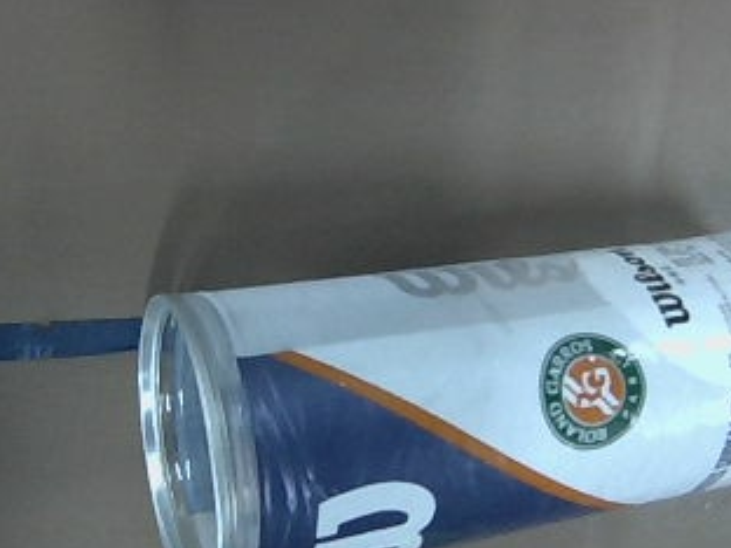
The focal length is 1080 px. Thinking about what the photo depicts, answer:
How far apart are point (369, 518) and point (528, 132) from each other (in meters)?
0.14

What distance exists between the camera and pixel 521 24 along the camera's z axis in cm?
31.7

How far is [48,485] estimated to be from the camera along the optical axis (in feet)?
0.96

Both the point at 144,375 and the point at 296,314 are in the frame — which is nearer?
the point at 296,314

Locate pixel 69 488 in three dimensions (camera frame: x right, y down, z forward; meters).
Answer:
(-0.081, 0.058, 0.295)

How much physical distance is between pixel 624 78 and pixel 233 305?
0.505 ft

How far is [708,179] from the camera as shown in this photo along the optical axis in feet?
1.18

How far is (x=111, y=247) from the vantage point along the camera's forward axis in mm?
283

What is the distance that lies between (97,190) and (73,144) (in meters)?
0.01

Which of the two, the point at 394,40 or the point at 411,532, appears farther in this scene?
the point at 394,40

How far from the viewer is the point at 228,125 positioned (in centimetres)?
28.8

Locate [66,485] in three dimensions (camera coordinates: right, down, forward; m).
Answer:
(-0.081, 0.058, 0.294)

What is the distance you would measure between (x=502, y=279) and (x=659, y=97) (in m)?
0.10

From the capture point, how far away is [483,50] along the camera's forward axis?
0.31 m

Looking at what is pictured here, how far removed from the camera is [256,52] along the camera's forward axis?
28.7 cm

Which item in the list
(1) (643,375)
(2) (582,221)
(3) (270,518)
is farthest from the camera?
(2) (582,221)

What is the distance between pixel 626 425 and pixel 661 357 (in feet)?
0.07

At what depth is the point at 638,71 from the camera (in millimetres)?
338

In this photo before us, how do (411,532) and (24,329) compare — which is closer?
(411,532)

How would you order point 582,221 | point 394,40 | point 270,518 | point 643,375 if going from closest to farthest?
point 270,518
point 643,375
point 394,40
point 582,221

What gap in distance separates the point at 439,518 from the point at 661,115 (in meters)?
0.16

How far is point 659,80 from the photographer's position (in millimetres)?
342

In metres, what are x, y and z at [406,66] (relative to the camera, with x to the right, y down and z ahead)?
(0.012, -0.059, 0.305)
